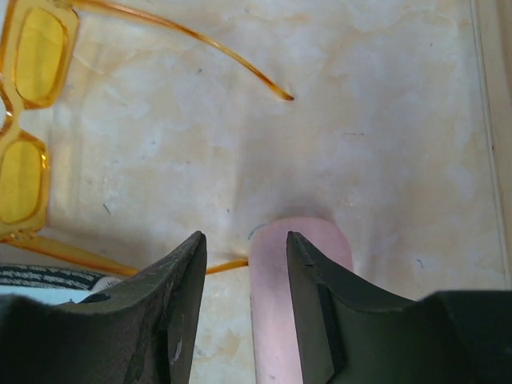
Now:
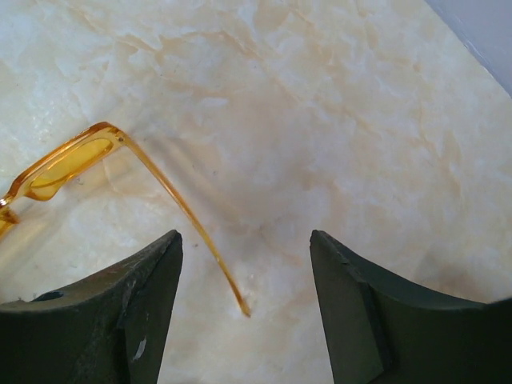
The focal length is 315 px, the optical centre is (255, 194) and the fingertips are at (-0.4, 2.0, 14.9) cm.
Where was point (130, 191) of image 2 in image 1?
[113, 64]
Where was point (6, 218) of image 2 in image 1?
[34, 144]
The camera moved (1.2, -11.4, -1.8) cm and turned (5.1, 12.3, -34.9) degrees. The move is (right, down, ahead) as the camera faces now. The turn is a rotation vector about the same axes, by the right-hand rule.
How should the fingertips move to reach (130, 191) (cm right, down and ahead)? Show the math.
In image 1: (113, 64)
Lens distortion: small
Without the rotation = (113, 64) rotated by (-5.1, -12.3, 34.9) degrees = (138, 4)
Shift in y = 4 - 191 = -187 px
Pixels from centre = 4 - 194 = -190 px
Depth = (focal length * move down - pixels from centre * move ahead) / shift = (315 * (-11.4) - (-190) * (-1.8)) / (-187) = (-3591 - 342) / (-187) = -3933 / (-187) = 21.0 cm
Right of the camera = (x - centre x) * depth / focal length = (130 - 255) * 21.0 / 315 = -8.3 cm
Down from the camera = (y - centre y) * depth / focal length = (191 - 194) * 21.0 / 315 = -0.2 cm
From the fingertips = (right, down, depth) - fingertips = (-8.3, -0.2, 21.0) - (-0.4, 2.0, 14.9) = (-7.9, -2.2, 6.1) cm
Is that point where the fingertips would close? no
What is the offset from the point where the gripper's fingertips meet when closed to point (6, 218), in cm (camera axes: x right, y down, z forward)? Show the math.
In image 1: (34, 144)
Lens distortion: small
Without the rotation = (34, 144) rotated by (-5.1, -12.3, 34.9) degrees = (4, 9)
Shift in y = 9 - 218 = -209 px
Pixels from centre = 9 - 194 = -185 px
Depth = (focal length * move down - pixels from centre * move ahead) / shift = (315 * (-11.4) - (-185) * (-1.8)) / (-209) = (-3591 - 333) / (-209) = -3924 / (-209) = 18.8 cm
Right of the camera: about -15.1 cm
Down from the camera: about 1.5 cm
From the fingertips = (right, down, depth) - fingertips = (-15.1, 1.5, 18.8) - (-0.4, 2.0, 14.9) = (-14.7, -0.5, 3.9) cm
Is that point where the fingertips would close? no
